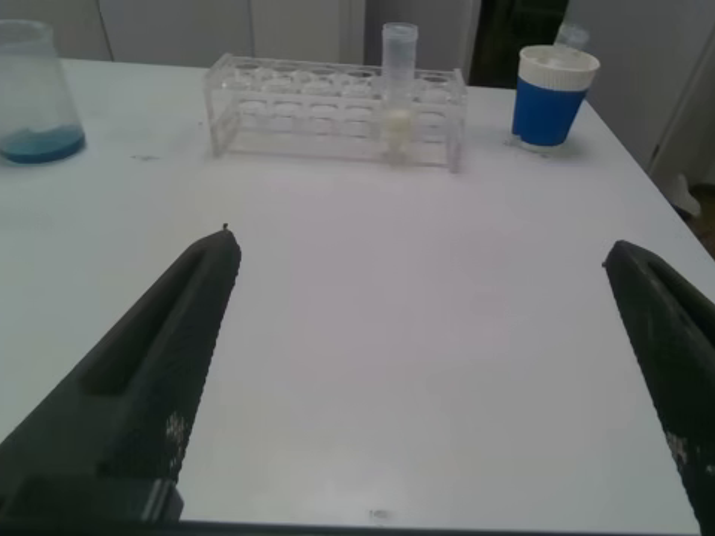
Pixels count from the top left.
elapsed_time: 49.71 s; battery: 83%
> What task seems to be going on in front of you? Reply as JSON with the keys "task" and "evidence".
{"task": "some kind of lab-style handling of tubes or liquids", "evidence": "a rack holding a tube and a clear vessel with coloured contents stand on the table, while the gripper is open and empty"}
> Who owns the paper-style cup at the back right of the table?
I can't tell who owns it from the photo.
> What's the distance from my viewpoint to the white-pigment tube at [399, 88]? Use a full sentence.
From the lens, the white-pigment tube at [399, 88] is about 45 centimetres away.
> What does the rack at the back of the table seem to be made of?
It seems to be made of clear plastic.
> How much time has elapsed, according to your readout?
The elapsed time is 49.71 s.
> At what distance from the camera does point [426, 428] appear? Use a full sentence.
The z-distance from the camera to point [426, 428] is 25 centimetres.
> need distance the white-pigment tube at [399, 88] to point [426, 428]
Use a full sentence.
The distance from the white-pigment tube at [399, 88] to point [426, 428] is 32 centimetres.
